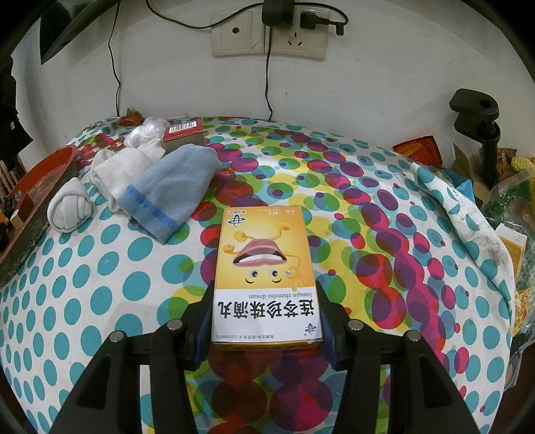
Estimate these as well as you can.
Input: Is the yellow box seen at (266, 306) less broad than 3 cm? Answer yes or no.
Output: no
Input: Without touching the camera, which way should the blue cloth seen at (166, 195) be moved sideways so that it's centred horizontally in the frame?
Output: right
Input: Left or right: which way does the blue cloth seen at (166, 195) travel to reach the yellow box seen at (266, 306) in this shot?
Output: right
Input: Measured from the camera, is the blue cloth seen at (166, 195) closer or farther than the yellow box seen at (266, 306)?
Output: farther
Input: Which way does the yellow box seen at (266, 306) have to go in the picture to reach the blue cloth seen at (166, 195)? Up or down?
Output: up
